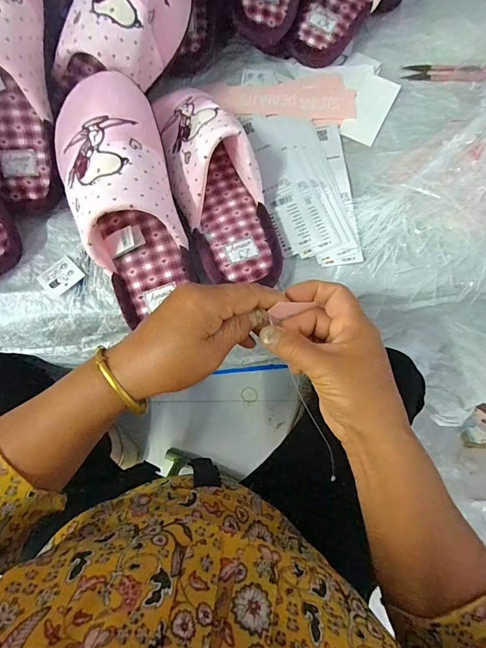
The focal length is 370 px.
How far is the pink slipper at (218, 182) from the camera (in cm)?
38.1
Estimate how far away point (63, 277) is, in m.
0.393
